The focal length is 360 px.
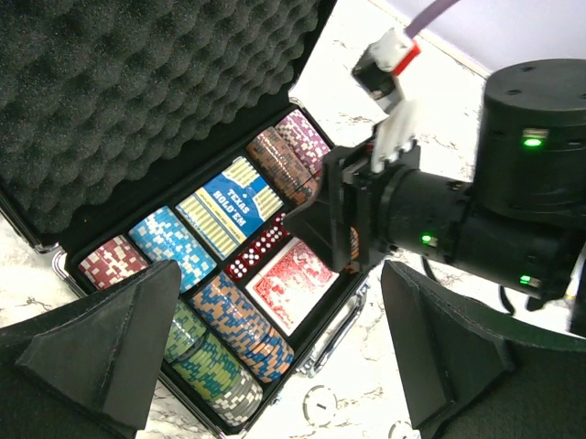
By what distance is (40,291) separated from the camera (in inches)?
10.93

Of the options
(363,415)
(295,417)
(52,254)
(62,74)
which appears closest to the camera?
(62,74)

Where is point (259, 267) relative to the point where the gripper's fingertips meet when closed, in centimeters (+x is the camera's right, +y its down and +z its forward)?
(-2.8, 2.3, 19.8)

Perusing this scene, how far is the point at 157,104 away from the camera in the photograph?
24.2 centimetres

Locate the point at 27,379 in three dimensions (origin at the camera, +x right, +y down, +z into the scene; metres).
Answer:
(-0.048, 0.028, 0.064)

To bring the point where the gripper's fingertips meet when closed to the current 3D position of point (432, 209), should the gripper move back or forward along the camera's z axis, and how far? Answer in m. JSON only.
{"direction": "forward", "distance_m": 0.073}

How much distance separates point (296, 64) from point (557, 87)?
273 millimetres

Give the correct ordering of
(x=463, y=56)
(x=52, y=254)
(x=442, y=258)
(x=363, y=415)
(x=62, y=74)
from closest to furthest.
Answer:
(x=62, y=74) → (x=442, y=258) → (x=52, y=254) → (x=363, y=415) → (x=463, y=56)

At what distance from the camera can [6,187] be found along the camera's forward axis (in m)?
0.20

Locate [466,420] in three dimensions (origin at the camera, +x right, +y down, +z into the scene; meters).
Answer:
(0.037, 0.043, 0.077)

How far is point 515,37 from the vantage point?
2.166 feet

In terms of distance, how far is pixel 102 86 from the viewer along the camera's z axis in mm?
192

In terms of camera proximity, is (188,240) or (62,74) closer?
(62,74)

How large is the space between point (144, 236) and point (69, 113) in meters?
0.12

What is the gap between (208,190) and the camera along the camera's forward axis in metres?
0.34

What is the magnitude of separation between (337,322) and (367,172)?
0.23 metres

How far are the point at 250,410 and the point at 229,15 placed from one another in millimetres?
292

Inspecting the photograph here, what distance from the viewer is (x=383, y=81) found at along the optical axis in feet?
0.68

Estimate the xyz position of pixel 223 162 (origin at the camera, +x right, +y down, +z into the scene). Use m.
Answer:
(-0.071, -0.061, 0.353)

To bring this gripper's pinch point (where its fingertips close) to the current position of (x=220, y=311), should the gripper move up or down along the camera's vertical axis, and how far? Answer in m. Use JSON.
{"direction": "down", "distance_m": 0.054}

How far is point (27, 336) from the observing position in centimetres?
7.1

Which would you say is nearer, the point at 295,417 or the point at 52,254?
the point at 52,254

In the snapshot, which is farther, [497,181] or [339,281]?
[339,281]

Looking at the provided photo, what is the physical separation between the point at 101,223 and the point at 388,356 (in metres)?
0.34

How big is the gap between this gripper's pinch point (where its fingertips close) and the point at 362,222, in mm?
110

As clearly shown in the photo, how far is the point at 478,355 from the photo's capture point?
71mm

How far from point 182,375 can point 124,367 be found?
0.661ft
